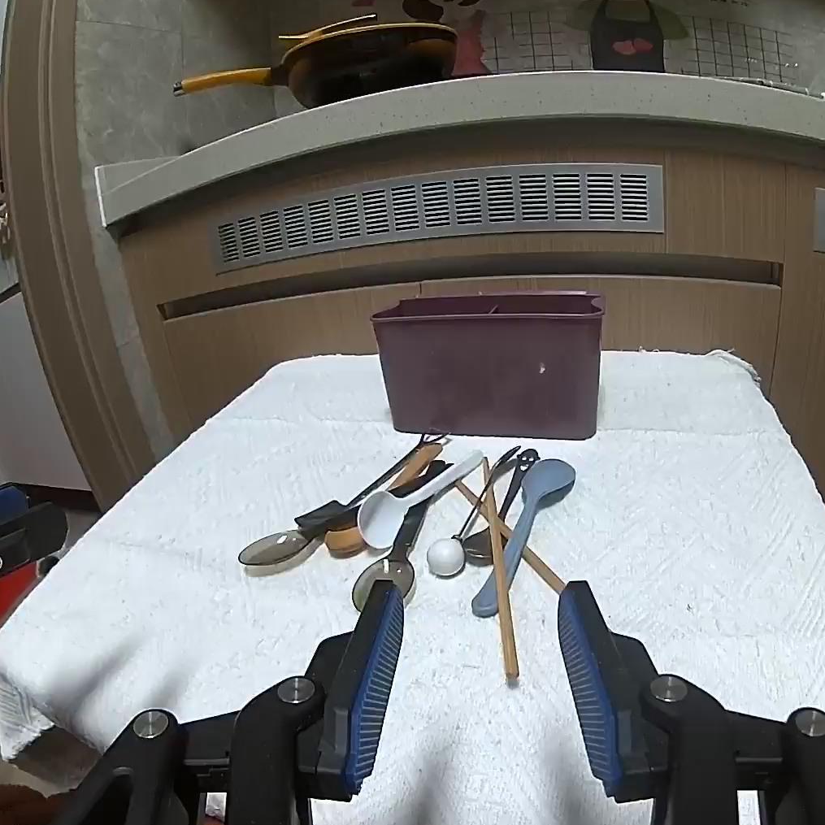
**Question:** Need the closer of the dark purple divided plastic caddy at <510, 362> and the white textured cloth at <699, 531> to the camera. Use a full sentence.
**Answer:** Comparing the dark purple divided plastic caddy at <510, 362> with the white textured cloth at <699, 531>, the nearer to the camera is the white textured cloth.

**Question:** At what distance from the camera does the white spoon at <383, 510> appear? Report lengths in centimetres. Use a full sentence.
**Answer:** The z-distance from the camera to the white spoon at <383, 510> is 32.1 centimeters.

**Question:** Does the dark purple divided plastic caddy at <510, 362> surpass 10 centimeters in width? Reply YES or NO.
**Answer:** YES

